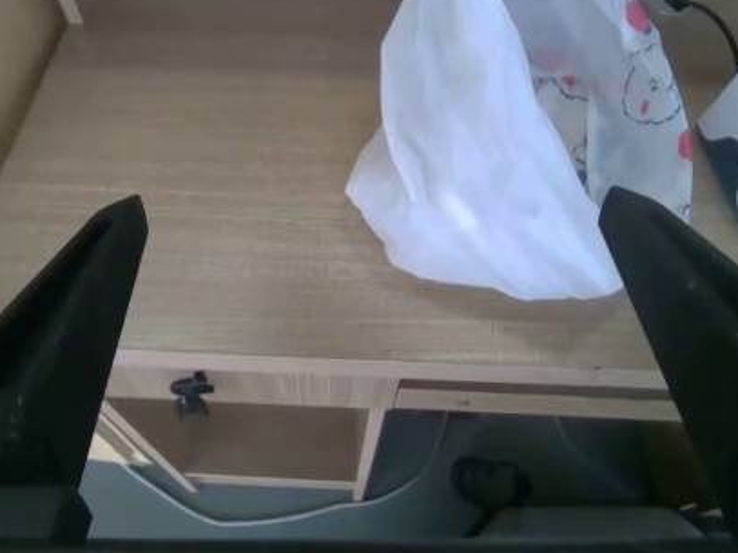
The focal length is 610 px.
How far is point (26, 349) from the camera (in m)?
0.09
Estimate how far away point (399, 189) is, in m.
0.38
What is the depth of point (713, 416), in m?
0.09
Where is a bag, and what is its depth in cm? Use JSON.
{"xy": [530, 102], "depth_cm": 35.0}
